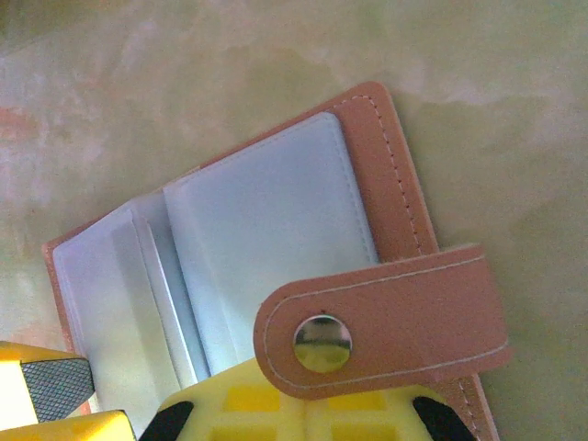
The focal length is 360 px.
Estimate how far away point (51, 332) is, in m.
0.171
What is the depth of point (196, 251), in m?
0.106
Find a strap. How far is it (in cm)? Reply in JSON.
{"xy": [424, 319], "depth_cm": 5.8}
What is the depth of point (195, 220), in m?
0.104
